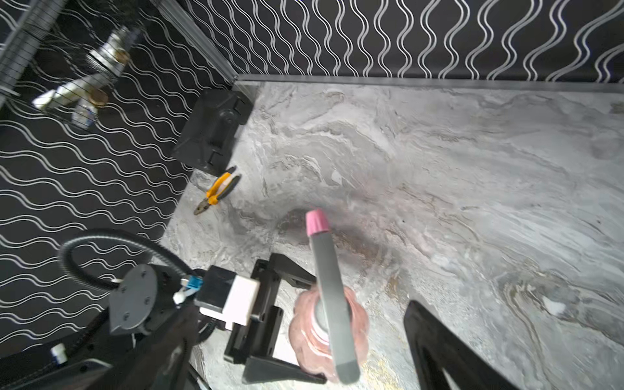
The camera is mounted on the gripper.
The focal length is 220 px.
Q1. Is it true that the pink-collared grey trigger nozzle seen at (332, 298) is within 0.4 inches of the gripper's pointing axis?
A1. No

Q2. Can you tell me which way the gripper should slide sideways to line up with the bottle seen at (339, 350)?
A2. Right

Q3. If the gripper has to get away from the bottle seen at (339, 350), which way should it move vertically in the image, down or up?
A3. Up

